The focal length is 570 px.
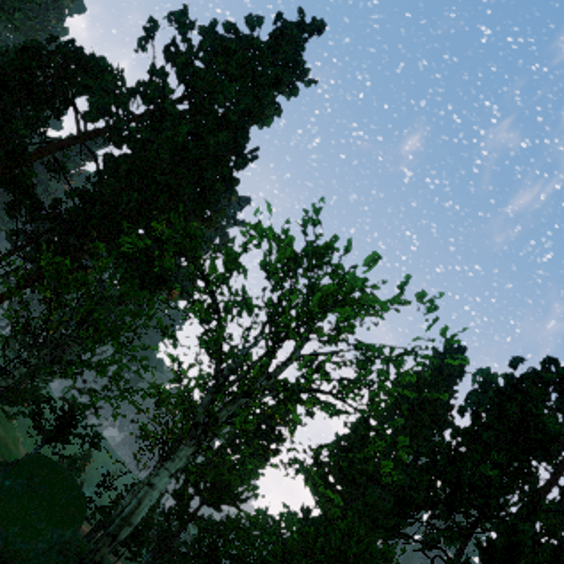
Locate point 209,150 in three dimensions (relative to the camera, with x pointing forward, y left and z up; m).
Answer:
(43.92, 5.39, 9.48)

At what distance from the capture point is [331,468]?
53684 millimetres

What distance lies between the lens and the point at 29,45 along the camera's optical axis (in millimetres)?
42843

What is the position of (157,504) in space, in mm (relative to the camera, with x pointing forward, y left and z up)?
(54285, 12290, -22206)

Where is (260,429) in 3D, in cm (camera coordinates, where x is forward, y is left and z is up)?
(6049, 229, -1634)

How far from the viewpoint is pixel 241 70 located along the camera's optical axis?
44.0 metres

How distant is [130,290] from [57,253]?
15.1m

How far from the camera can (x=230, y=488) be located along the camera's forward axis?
55630 mm

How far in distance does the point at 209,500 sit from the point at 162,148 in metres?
36.9

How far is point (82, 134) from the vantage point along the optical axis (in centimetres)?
4270

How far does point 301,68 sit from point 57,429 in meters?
36.2

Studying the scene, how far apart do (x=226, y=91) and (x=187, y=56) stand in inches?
162

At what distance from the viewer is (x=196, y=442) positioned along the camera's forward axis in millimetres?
27579

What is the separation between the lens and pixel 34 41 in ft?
138

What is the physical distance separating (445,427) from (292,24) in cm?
4114

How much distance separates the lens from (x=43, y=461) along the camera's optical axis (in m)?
24.1

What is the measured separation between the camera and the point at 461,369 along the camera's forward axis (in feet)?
208
